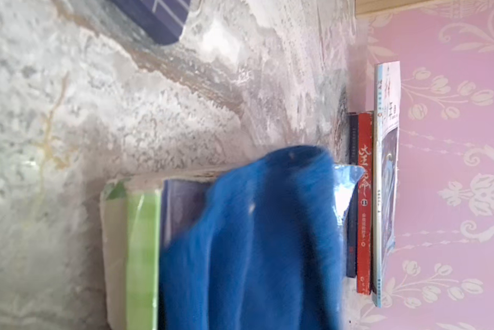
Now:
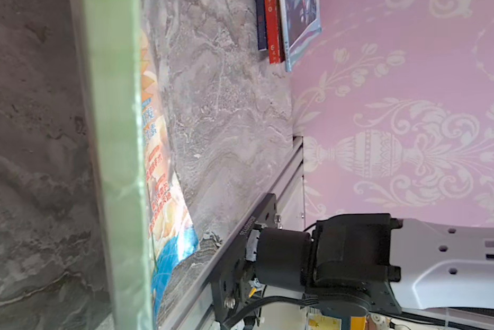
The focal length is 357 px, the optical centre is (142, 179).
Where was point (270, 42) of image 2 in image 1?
[359, 273]
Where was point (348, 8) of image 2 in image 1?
[420, 225]
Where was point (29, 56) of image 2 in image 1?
out of view
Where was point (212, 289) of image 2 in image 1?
out of view
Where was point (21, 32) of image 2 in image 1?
out of view
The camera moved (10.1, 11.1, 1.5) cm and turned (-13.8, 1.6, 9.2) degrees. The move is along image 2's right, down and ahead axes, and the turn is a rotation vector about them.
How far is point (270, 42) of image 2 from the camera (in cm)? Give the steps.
In image 1: (359, 273)
Lens distortion: small, but non-square pixels can throw off triangulation
Depth ≈ 42.4 cm
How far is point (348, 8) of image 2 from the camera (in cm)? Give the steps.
In image 1: (420, 225)
Lens distortion: small, but non-square pixels can throw off triangulation
Depth ≈ 55.8 cm
